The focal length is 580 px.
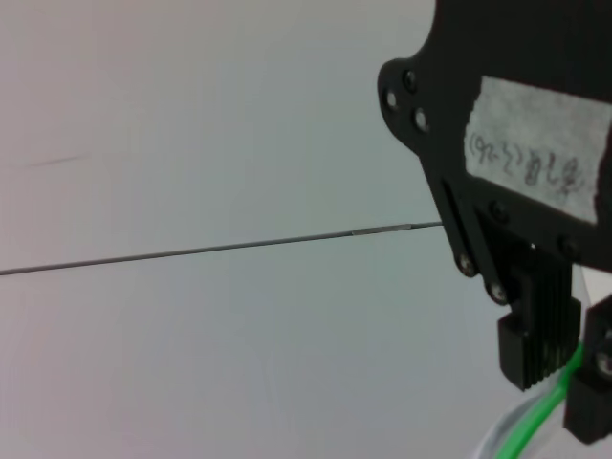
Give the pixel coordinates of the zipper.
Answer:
(535, 416)

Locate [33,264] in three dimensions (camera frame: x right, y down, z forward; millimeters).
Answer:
(-204, 25, 451)

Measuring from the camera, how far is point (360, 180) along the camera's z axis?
1.490ft

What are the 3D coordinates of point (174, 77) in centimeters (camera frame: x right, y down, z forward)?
(-10.1, -12.5, 47.4)

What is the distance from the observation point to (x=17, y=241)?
0.455 meters

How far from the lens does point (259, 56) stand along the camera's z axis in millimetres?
475

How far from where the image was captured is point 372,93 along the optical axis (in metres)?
0.465

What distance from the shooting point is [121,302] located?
1.454 feet

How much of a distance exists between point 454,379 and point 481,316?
50 mm

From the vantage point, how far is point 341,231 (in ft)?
1.469

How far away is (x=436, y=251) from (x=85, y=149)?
0.287 meters

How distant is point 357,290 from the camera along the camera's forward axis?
17.23 inches

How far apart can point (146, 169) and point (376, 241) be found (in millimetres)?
189

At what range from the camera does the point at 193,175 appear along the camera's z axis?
460 millimetres

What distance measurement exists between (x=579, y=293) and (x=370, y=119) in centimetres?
20.2
